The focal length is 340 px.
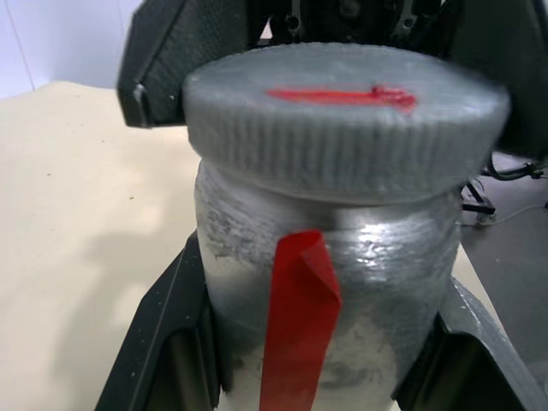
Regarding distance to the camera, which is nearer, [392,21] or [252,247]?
[252,247]

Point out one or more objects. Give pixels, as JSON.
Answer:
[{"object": "lid", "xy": [342, 111]}, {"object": "jar", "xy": [330, 295]}]

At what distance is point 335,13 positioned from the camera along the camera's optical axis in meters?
0.09

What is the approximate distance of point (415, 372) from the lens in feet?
0.21

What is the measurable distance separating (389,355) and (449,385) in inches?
0.61

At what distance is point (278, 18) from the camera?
0.09 meters

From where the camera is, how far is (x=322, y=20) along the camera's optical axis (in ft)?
0.30

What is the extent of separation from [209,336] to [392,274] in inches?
1.36

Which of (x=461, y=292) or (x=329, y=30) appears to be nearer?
(x=461, y=292)

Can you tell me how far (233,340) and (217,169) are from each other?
1.23 inches

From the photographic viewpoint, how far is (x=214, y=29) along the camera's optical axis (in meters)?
0.06

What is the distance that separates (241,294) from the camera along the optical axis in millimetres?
56

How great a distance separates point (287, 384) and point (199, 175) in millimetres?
40

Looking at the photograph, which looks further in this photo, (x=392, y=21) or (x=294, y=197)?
(x=392, y=21)

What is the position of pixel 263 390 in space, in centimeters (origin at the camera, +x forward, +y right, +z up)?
(6.1, -0.2, -3.3)

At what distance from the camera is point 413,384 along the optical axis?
2.57 inches

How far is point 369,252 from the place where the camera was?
2.06 inches

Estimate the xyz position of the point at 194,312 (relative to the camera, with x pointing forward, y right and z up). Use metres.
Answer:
(0.059, -0.014, -0.019)
